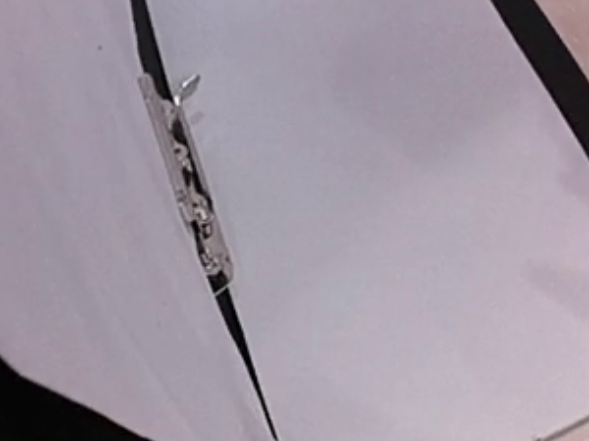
[request] How far away does the spot at column 409, row 83 sit from the point where this was shot? Round it.
[reply] ~0.35 m.
[request] For this image, determine the depth of the spot at column 185, row 10. Round it.
[reply] ~0.34 m.
[request] Between the spot at column 428, row 89 and the spot at column 491, row 312, what's the distance? Round it.
[reply] ~0.13 m.
[request] Work out how far the spot at column 491, row 312 is from the camera's viewpoint. Round it.
[reply] ~0.28 m.
[request] Range to the spot at column 513, row 116? Round it.
[reply] ~0.35 m.
[request] Any idea how far the spot at column 513, row 116 is from the spot at column 409, row 83? Round it.
[reply] ~0.06 m.
